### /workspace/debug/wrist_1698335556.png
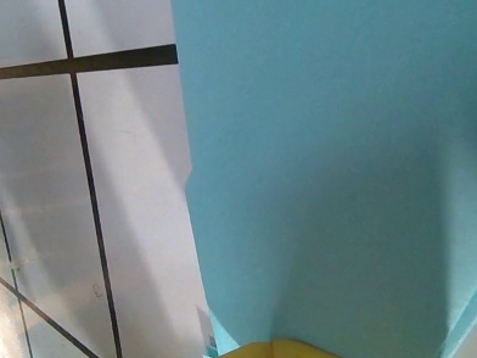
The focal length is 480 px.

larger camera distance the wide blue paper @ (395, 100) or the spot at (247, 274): the spot at (247, 274)
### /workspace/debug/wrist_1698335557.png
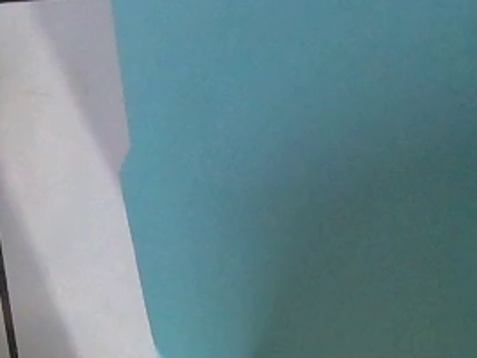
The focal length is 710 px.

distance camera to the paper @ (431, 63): 0.066 m
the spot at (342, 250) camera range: 0.078 m
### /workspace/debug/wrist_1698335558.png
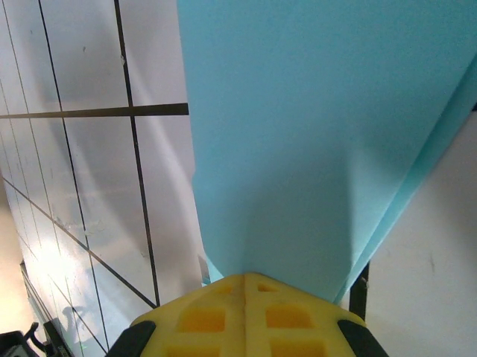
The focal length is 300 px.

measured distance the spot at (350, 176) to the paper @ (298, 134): 0.015 m
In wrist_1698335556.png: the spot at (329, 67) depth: 0.069 m
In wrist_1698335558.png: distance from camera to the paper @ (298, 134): 0.070 m
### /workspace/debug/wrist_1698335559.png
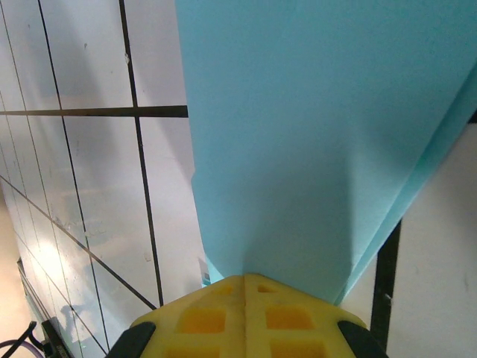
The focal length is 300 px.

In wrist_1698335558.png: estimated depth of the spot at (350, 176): 0.063 m
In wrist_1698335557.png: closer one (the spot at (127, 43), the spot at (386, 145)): the spot at (386, 145)
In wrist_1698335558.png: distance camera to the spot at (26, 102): 0.256 m
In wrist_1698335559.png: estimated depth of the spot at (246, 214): 0.086 m
